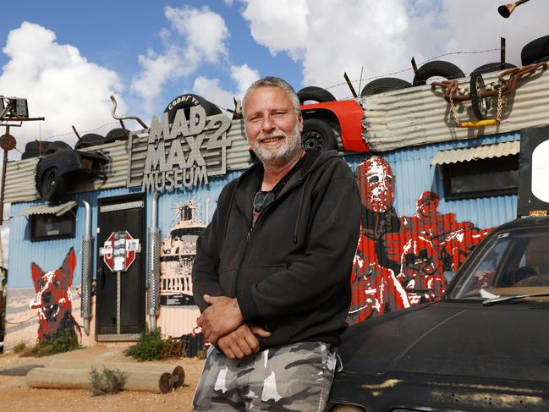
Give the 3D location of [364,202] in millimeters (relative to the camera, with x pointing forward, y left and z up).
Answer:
(8961, -1582, 60)

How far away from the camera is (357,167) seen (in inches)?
356

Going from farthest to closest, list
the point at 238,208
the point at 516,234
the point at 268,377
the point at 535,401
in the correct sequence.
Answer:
the point at 516,234 → the point at 238,208 → the point at 268,377 → the point at 535,401

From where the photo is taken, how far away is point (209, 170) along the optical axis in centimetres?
1055

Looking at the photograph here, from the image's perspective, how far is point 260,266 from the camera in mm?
1955

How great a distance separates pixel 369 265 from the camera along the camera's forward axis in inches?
343

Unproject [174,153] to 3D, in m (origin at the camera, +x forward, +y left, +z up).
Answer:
(11.03, 2.17, 1.14)

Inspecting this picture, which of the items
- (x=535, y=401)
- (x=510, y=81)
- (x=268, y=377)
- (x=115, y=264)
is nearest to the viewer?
(x=535, y=401)

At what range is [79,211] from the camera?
12336mm

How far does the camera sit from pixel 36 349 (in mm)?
11852

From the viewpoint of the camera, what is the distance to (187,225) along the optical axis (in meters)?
10.7

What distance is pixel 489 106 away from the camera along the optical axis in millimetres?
8023

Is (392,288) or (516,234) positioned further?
(392,288)

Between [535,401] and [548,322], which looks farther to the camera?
[548,322]

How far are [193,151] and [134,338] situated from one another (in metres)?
4.23

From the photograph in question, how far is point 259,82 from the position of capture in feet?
7.28

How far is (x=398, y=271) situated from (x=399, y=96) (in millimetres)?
3010

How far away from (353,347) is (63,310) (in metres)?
11.4

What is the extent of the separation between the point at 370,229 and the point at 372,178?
2.94ft

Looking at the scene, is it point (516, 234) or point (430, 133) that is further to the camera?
point (430, 133)

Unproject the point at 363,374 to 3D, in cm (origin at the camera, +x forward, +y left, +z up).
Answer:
(182, -32, -60)

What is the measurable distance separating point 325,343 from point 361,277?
7016 mm

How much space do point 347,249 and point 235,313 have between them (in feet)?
1.56
